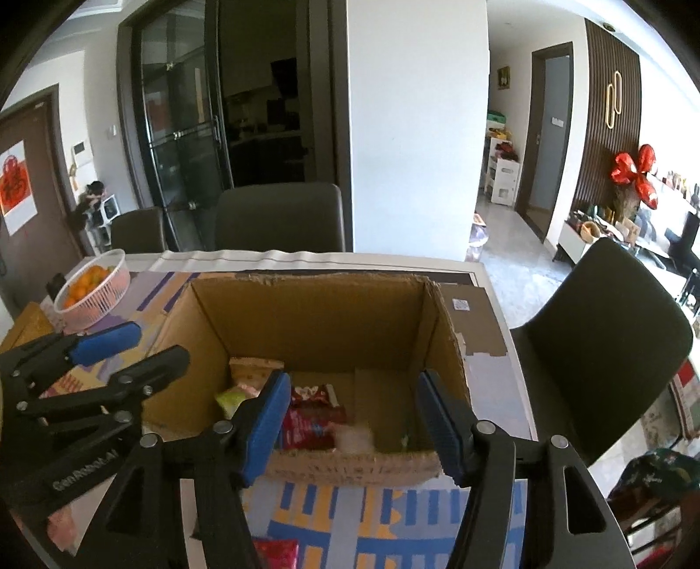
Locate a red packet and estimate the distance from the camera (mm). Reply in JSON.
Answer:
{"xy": [311, 420], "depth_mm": 268}

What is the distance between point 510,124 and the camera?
2523 millimetres

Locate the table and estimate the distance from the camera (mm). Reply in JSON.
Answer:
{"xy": [490, 387], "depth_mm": 305}

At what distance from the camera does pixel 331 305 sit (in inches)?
9.67

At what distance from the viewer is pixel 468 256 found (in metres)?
1.731

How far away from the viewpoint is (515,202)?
280.5 centimetres

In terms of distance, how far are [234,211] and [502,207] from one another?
3.236 metres

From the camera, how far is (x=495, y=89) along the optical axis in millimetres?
2671

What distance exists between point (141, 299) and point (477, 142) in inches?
52.21

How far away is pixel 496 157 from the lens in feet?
8.847

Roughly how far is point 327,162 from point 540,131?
2.757 metres

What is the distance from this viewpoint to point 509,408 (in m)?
0.278

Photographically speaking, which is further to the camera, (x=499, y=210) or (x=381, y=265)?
(x=499, y=210)

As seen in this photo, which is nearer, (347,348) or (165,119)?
(347,348)

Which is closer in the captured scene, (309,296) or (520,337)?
(309,296)

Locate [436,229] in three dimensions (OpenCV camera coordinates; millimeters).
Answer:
(411, -359, 1273)

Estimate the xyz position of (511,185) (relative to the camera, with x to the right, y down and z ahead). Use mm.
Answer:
(1943, -1431, 2694)

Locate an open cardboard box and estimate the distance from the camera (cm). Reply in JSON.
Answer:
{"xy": [315, 315], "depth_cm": 25.5}

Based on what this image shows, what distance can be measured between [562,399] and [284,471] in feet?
2.164

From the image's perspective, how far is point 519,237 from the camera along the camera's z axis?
2.263 meters
